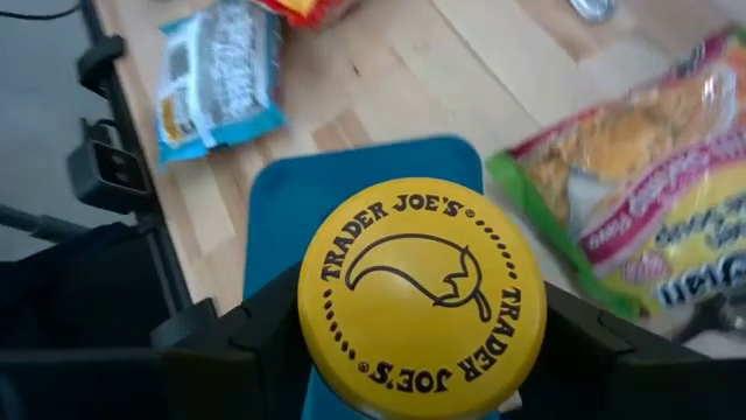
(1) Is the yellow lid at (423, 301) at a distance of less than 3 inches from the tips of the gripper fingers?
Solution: yes
